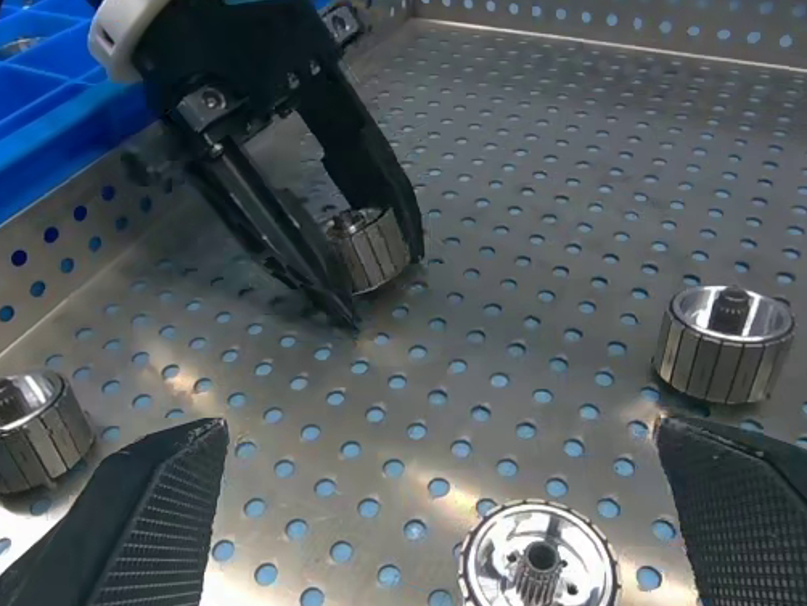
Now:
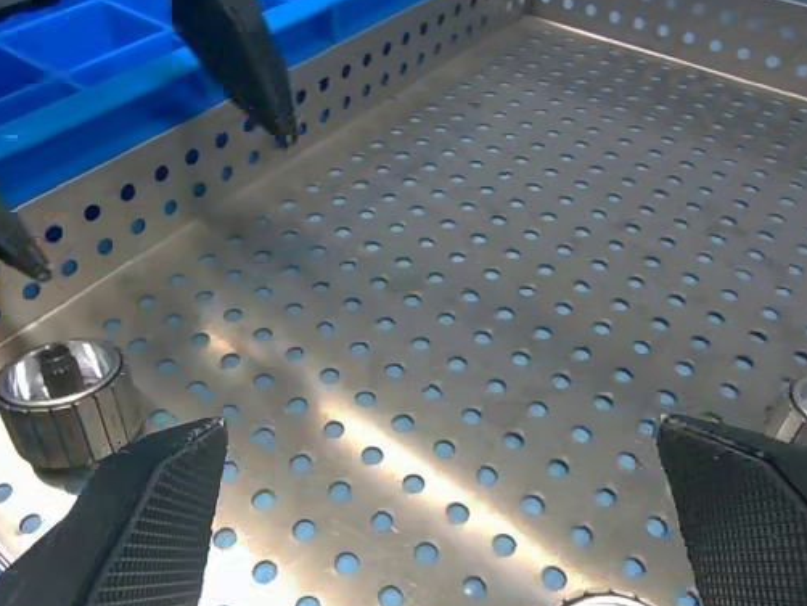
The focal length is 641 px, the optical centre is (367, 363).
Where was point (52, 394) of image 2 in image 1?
[1, 422]
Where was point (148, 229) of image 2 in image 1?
[77, 267]
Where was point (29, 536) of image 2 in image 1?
[1, 557]
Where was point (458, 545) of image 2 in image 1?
[397, 495]
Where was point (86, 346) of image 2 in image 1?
[27, 377]
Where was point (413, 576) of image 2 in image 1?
[359, 529]
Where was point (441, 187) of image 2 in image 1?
hidden
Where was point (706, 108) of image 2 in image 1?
[587, 75]
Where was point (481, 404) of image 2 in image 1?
[405, 370]
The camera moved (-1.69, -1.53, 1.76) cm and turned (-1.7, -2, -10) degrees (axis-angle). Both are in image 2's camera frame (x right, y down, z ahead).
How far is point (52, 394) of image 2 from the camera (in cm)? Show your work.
In image 1: (1, 422)
Lens distortion: small
With the camera's turn undone = (1, 422) rotated by (1.7, 2, 10) degrees = (27, 341)
Disparity in y = 341 − 394 = -53 px
Pixels from centre = 341 − 363 = -22 px
Depth = (focal length × move down − pixels from centre × move ahead) / disparity = (641 × (-1.53) − (-22) × 1.76) / (-53) = (-980.73 − (-38.72)) / (-53) = -942.01 / (-53) = 17.8 cm
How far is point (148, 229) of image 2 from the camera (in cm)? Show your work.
In image 1: (77, 267)
Lens distortion: small
With the camera's turn undone = (77, 267) rotated by (1.7, 2, 10) degrees = (124, 202)
Disparity in y = 202 − 229 = -27 px
Pixels from centre = 202 − 363 = -161 px
Depth = (focal length × move down − pixels from centre × move ahead) / disparity = (641 × (-1.53) − (-161) × 1.76) / (-27) = (-980.73 − (-283.36)) / (-27) = -697.37 / (-27) = 25.8 cm
